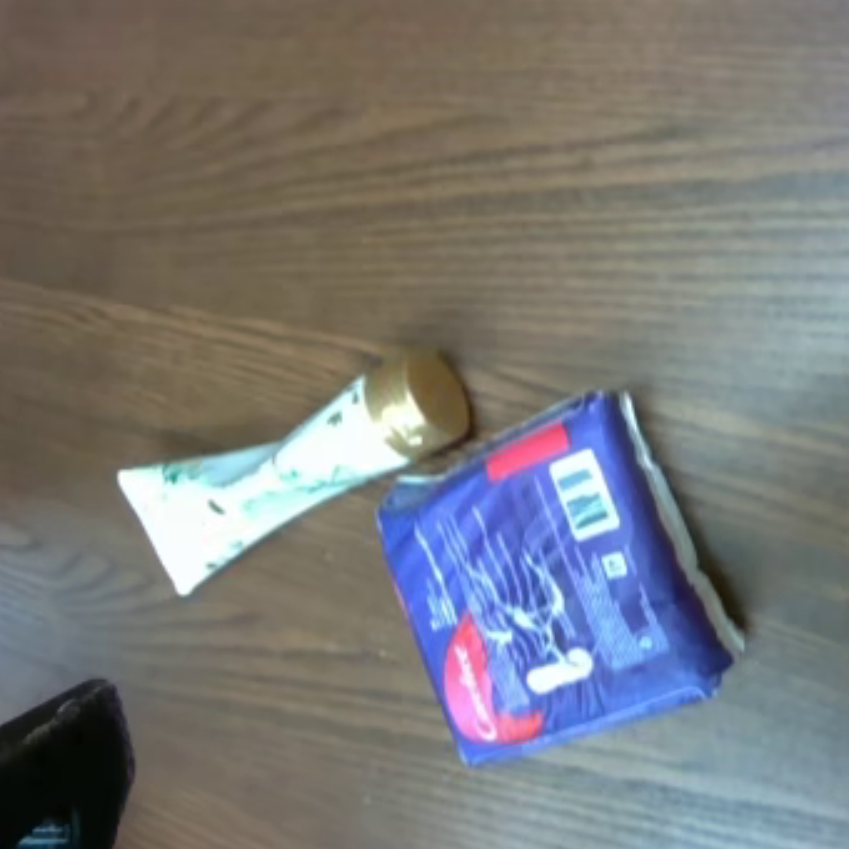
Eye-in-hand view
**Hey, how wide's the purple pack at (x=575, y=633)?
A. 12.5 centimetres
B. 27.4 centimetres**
A

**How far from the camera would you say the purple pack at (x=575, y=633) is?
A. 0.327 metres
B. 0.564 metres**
A

